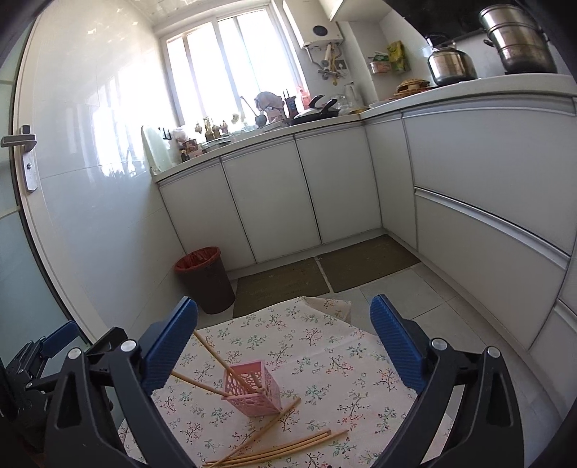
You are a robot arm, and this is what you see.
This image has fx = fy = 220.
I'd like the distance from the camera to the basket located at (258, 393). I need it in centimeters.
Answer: Its depth is about 28.3 cm.
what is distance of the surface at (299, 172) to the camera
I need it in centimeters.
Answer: About 114.6 cm from the camera.
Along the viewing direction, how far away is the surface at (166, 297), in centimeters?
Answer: 92.7 cm, roughly.
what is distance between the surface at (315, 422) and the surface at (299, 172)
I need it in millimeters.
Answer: I get 1092 mm.
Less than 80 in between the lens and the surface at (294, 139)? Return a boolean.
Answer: True
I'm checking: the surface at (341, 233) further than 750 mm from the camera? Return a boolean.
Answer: True
